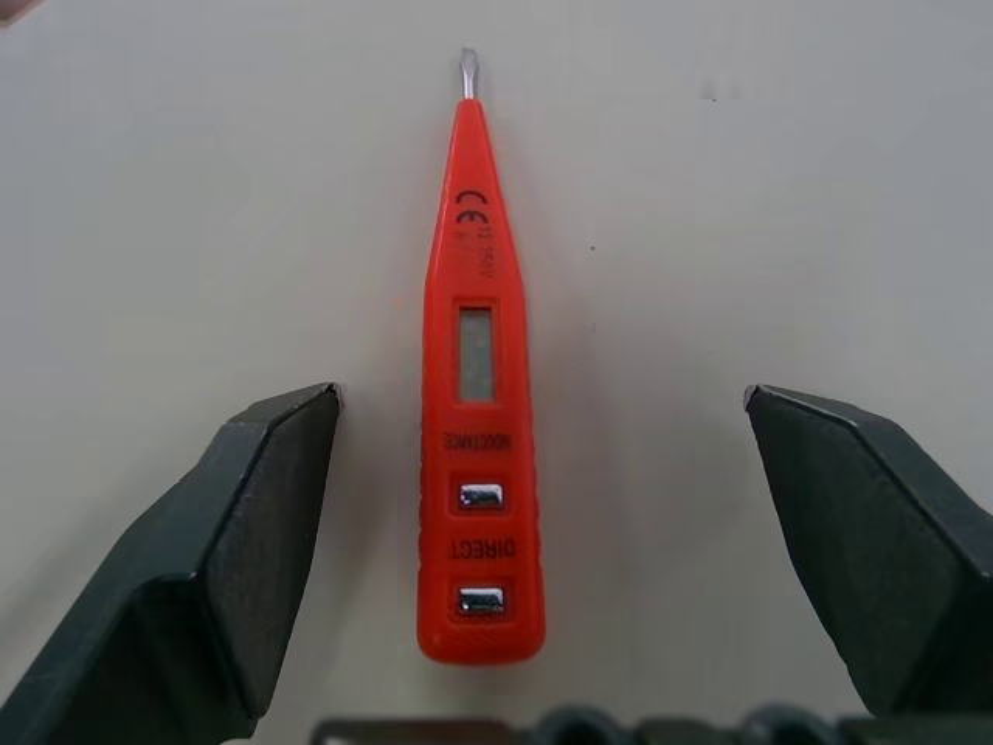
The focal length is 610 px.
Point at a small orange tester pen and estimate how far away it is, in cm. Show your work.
Position in the image: (477, 419)
Edge pixels: (422, 357), (528, 357)
Size in pixels = 528 - 422 = 106 px
Physical size ≈ 1.7 cm
Distance from the camera = focal length · physical size / size in pixels = 610 · 1.7 / 106 = 9.8 cm
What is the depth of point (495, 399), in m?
0.096
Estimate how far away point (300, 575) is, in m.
0.085
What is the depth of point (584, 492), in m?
0.100
